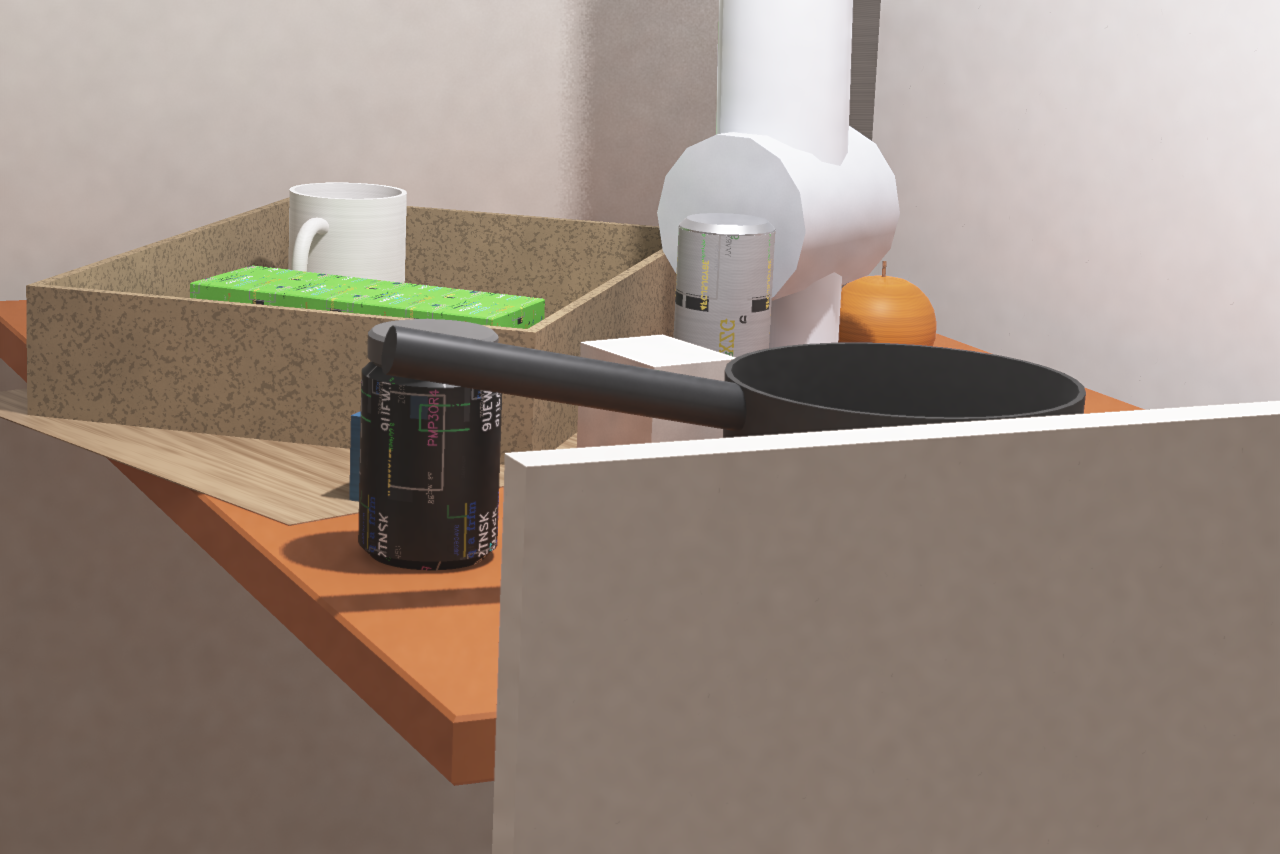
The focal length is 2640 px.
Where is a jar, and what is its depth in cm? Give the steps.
Location: (427, 462)
Edges: (360, 443), (500, 445)
Apparent size = √((500 - 360)² + (445 - 443)²) = 140 px
True size ≈ 6.6 cm
Depth = focal length · true size / apparent size = 2640 · 6.6 / 140 = 124.5 cm
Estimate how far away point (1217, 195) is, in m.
1.72
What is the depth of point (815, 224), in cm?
147.5
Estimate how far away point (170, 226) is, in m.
1.93
